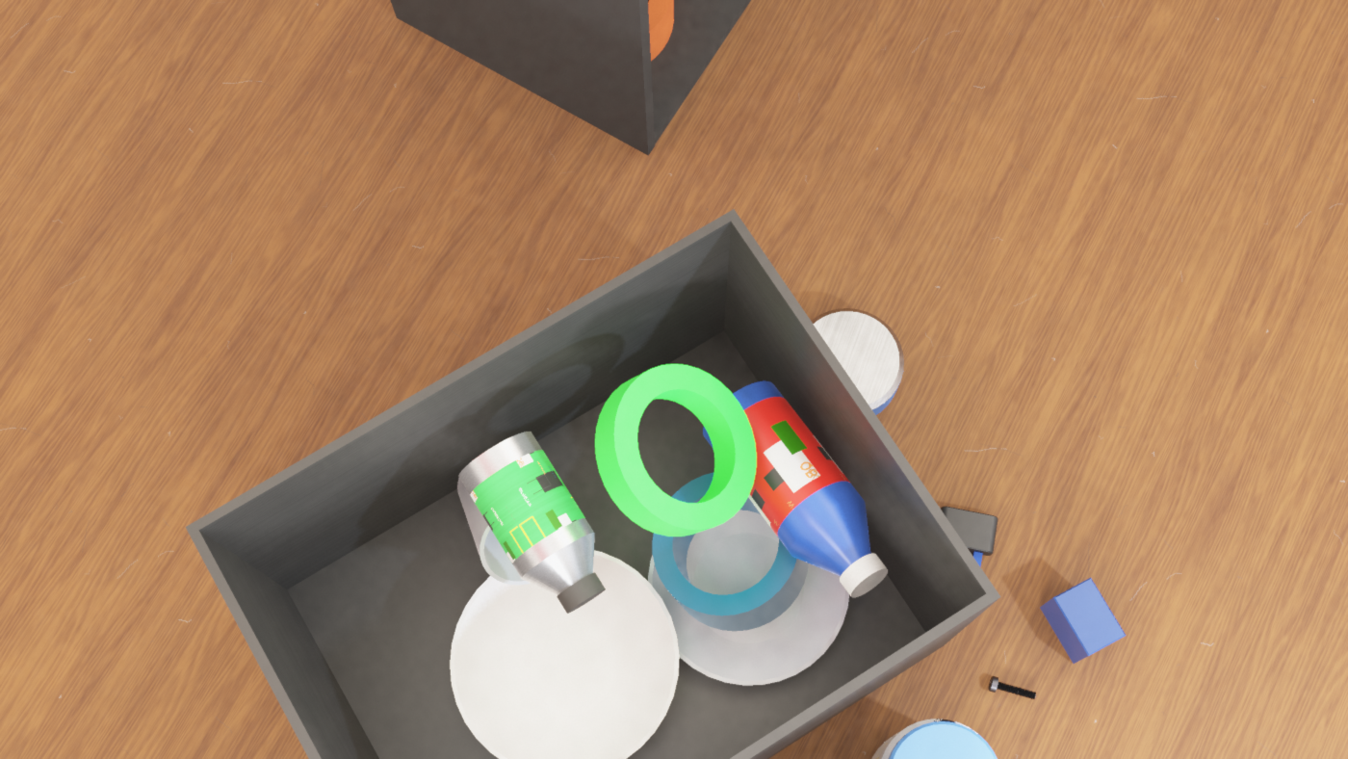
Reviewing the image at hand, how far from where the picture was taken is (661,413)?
3.908ft

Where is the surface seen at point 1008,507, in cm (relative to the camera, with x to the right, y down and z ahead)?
(25.4, 9.7, 116.9)

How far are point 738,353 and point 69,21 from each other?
63.7 cm

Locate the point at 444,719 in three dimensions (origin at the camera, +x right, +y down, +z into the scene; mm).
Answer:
(-168, 248, 1123)

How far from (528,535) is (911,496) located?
9.70 inches

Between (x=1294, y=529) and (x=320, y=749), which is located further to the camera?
(x=1294, y=529)

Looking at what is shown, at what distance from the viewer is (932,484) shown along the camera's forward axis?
1175 mm

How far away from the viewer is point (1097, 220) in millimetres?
1239

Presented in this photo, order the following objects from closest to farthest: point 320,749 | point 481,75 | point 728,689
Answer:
point 320,749, point 728,689, point 481,75

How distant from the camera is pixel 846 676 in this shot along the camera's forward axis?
113.0cm

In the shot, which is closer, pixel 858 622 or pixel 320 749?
pixel 320 749

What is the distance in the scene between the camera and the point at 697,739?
1.117 m

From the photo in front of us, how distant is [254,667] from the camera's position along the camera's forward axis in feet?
3.736

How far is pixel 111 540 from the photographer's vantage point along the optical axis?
1.169m

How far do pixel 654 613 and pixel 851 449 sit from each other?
0.634 ft

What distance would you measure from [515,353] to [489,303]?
9.42 inches

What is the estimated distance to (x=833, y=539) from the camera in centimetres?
101.0

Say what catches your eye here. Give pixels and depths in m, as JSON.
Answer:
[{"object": "block", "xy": [1082, 620], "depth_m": 1.097}]
